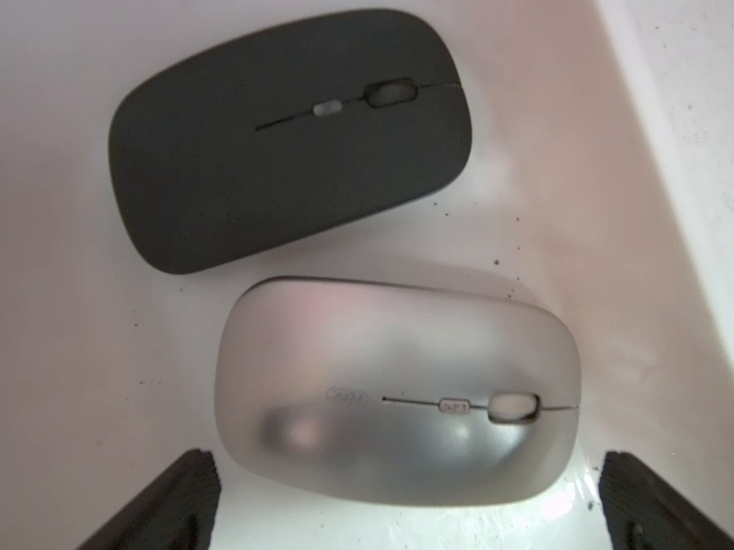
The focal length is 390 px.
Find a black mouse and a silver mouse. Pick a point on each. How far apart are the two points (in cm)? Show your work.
Black mouse: at (310, 124), depth ≈ 11.0 cm
Silver mouse: at (397, 396), depth ≈ 10.6 cm
Difference across the image ≈ 7.6 cm
Depth difference = 11.0 - 10.6 = 0.4 cm
Straight-line distance = sqrt(difference across the image^2 + depth difference^2) = sqrt(7.6^2 + 0.4^2) = 7.6 cm
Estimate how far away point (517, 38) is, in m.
0.14
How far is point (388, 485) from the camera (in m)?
0.10
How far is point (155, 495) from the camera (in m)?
0.08
